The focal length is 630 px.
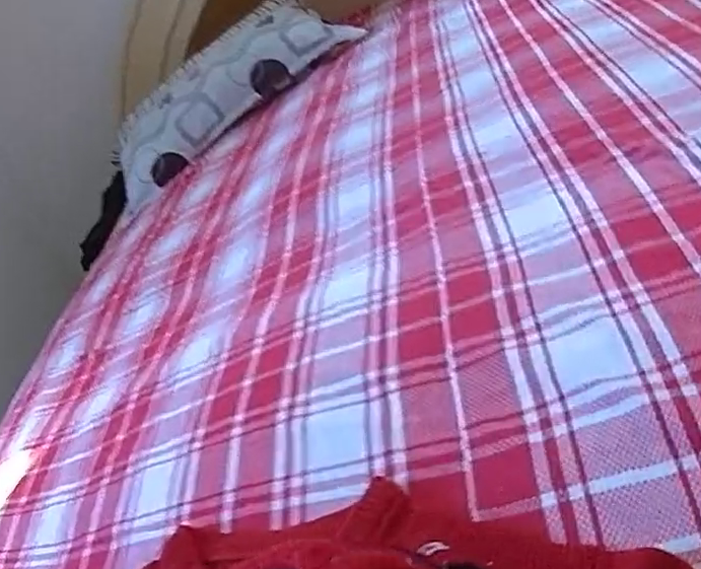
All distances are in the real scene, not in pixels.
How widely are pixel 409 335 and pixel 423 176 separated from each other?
225mm

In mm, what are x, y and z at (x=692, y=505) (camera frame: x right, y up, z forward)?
(147, -85, 224)

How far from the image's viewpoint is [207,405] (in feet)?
1.61

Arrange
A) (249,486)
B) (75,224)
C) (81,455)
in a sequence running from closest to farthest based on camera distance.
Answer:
(249,486)
(81,455)
(75,224)

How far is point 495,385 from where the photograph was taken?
34.3 centimetres

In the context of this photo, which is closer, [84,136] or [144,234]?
[144,234]

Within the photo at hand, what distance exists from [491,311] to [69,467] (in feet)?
1.49

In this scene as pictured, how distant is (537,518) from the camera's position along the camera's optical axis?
26.5cm

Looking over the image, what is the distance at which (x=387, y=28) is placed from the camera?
3.822 ft

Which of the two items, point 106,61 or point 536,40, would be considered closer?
point 536,40

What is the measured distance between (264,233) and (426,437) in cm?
43.4

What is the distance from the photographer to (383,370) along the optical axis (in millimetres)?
405

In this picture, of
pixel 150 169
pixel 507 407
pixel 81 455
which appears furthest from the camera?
pixel 150 169

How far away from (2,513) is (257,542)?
1.454ft

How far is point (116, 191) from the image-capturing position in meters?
1.78

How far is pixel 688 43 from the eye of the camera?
0.53 meters

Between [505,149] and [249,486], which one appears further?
[505,149]

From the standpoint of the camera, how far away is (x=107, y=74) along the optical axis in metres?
1.70

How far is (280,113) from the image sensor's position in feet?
3.65

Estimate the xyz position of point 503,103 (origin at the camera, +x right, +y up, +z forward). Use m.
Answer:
(0.158, 0.194, 0.623)

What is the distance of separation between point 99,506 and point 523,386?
0.38m

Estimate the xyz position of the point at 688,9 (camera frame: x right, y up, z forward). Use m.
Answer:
(0.376, 0.336, 0.587)

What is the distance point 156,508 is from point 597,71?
22.38 inches
